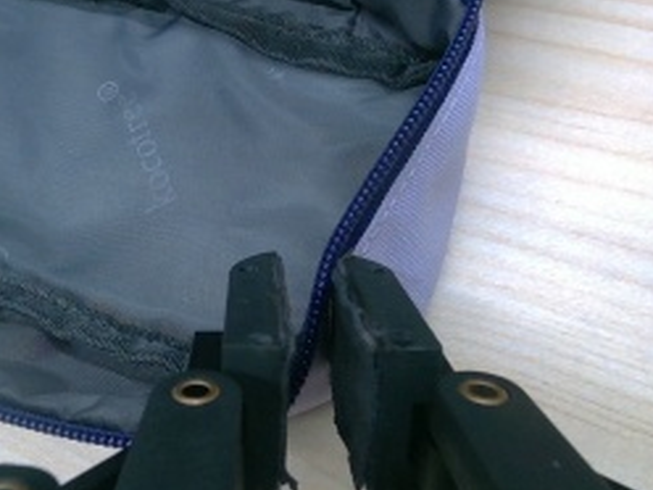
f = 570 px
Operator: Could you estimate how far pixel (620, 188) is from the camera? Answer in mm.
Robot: 150
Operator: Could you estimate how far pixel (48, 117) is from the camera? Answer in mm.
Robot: 156
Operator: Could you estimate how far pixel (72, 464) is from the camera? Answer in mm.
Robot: 113
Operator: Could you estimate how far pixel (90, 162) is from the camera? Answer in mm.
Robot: 148
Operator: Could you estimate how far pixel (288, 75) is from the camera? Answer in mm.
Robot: 157
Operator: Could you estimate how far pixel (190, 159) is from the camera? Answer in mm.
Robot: 146
